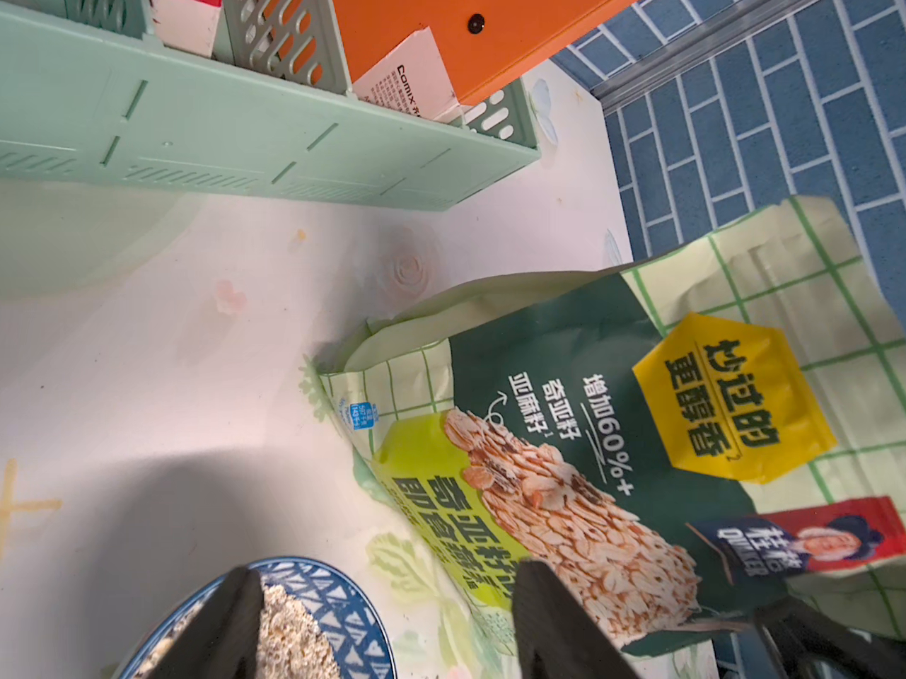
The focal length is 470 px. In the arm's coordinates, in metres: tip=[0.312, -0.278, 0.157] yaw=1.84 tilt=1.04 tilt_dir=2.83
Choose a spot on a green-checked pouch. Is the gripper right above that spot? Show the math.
Green-checked pouch: at (568, 406)
Going straight down, the gripper lands at: (148, 525)
Offset right in the picture ≈ 0.102 m
Offset up in the picture ≈ 0.039 m
Picture right, in the arm's axes = (cos(yaw), sin(yaw)) = (cos(1.84), sin(1.84)) = (-0.266, 0.964)
Picture up, in the arm's axes = (-sin(yaw), cos(yaw)) = (-0.964, -0.266)
Move = offset right × picture right + offset up × picture up = 0.102 × (-0.266, 0.964) + 0.039 × (-0.964, -0.266) = (-0.065, 0.088) m
New position = tip + move = (0.312, -0.278) + (-0.065, 0.088) = (0.247, -0.190) m
Length of the move = √((-0.065)² + 0.088²) = 0.109 m
Lined up (within 0.02 m)? 0.109 ≥ 0.02, so no
